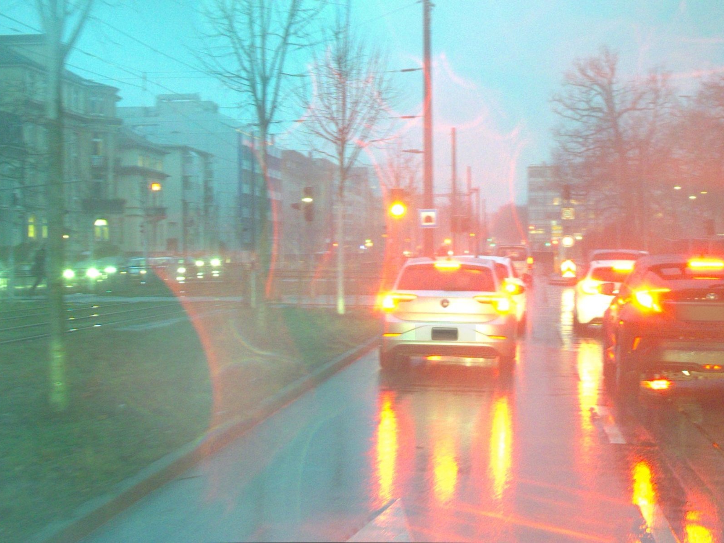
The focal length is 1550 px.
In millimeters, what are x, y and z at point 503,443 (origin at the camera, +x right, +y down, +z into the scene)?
(1706, 2057, 18671)

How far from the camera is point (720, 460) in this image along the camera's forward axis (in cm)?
1545

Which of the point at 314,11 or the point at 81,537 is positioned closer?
the point at 81,537

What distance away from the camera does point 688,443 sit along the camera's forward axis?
608 inches

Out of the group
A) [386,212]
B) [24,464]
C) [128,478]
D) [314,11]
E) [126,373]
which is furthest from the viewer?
[386,212]

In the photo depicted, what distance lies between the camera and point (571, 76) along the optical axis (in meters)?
68.8

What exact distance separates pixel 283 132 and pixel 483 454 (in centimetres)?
628

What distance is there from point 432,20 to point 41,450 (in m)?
39.7

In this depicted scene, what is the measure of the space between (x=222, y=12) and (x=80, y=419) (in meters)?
11.9

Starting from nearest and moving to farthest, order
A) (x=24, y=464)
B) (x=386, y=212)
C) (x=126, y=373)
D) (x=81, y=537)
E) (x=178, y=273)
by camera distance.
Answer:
(x=81, y=537)
(x=24, y=464)
(x=126, y=373)
(x=386, y=212)
(x=178, y=273)

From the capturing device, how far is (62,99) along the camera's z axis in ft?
41.7

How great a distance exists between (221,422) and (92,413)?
1.15 m

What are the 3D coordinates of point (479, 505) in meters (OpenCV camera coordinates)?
(1.41, 2.79, 18.64)

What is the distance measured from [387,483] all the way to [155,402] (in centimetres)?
540

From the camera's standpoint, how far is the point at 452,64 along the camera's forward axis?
49232mm

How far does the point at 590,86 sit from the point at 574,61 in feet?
4.20

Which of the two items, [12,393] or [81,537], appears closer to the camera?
[81,537]

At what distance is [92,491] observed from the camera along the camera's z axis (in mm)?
8900

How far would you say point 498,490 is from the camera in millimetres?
18729

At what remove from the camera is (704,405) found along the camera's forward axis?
18.3m

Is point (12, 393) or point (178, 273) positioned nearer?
point (12, 393)

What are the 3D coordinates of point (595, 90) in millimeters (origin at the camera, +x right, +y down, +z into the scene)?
(10314, -7925, 68663)

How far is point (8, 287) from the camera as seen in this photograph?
47189mm
